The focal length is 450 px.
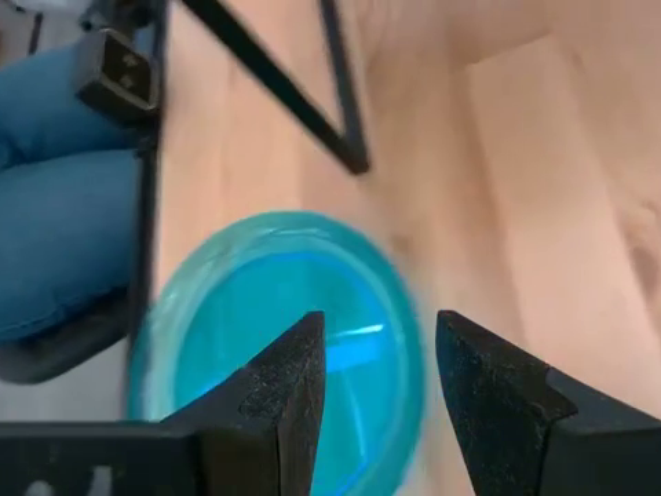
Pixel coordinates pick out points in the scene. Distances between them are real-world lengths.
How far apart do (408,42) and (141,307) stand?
216 millimetres

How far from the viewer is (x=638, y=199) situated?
6.64 inches

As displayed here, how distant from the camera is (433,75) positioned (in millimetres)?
227

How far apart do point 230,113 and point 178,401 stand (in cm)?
17.3

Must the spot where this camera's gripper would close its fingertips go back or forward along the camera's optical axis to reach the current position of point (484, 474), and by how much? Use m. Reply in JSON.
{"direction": "back", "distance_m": 0.031}

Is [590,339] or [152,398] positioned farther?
[152,398]

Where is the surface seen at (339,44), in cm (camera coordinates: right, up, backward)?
(0.6, 11.9, -26.0)

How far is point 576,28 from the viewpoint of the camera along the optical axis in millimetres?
201

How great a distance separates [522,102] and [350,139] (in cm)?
8.6

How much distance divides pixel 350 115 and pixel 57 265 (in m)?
0.414

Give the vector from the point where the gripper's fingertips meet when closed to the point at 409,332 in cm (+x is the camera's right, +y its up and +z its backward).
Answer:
(2.1, -1.7, -8.2)

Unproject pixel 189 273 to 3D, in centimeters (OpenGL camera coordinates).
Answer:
(-7.6, -1.4, -24.1)

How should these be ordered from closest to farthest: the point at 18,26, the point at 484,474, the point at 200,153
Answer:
the point at 484,474, the point at 200,153, the point at 18,26

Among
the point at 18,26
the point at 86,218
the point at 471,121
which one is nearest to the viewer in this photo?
the point at 471,121

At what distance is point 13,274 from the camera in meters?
0.498

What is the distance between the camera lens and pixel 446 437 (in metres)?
0.174

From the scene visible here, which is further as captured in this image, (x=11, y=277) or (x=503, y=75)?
(x=11, y=277)

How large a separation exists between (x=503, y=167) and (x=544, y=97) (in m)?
0.038

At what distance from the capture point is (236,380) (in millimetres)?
69

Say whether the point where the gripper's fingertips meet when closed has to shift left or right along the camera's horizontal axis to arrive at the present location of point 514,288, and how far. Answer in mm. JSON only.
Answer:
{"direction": "right", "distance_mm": 61}

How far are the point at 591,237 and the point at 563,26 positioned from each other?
0.104 meters

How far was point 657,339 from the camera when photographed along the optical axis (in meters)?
0.153

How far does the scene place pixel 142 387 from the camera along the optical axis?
0.242 meters

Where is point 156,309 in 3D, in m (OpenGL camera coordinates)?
(-0.095, -0.033, -0.245)

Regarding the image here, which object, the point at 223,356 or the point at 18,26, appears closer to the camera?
the point at 223,356

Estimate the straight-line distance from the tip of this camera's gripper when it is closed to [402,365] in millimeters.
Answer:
87

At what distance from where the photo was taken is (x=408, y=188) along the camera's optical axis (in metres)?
0.214
